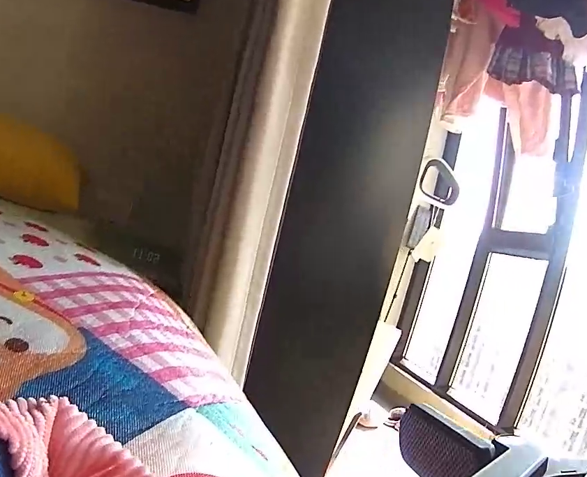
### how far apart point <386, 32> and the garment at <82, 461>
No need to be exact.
Estimated: 0.9 m.

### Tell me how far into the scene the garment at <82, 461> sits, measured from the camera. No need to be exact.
That's 0.1 m.

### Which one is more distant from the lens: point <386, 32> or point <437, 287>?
Point <437, 287> is deeper.

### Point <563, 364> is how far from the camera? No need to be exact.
About 2.2 m.

